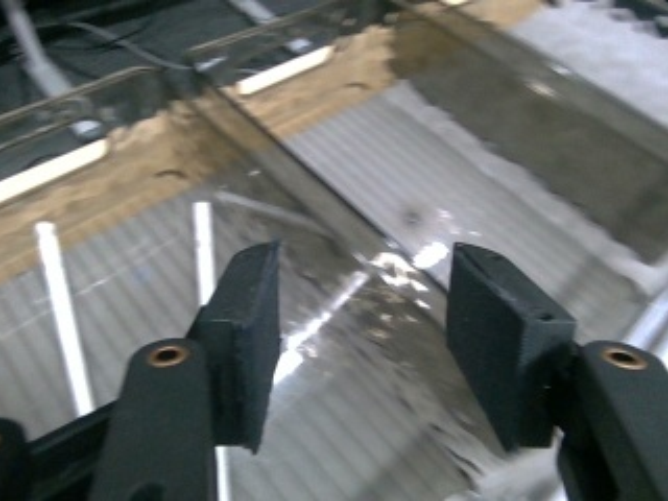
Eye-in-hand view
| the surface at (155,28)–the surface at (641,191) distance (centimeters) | 159.8 |
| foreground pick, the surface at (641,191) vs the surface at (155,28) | surface at (641,191) |
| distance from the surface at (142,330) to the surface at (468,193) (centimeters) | 22.3 |
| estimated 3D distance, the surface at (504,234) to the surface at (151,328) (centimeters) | 22.0 |
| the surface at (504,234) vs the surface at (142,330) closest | surface at (142,330) |
